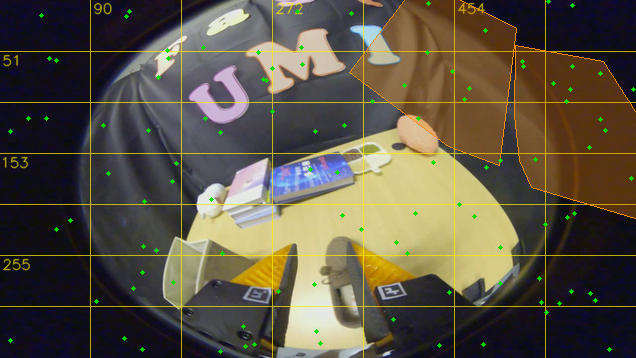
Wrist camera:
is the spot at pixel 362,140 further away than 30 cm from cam yes
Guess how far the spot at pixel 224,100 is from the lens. 55.7 cm
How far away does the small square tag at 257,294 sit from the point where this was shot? 6.0 cm
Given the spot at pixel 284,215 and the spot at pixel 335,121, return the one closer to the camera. the spot at pixel 284,215
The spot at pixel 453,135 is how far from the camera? 59.8 cm
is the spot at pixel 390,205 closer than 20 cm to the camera no
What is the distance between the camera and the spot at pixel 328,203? 46.9 cm
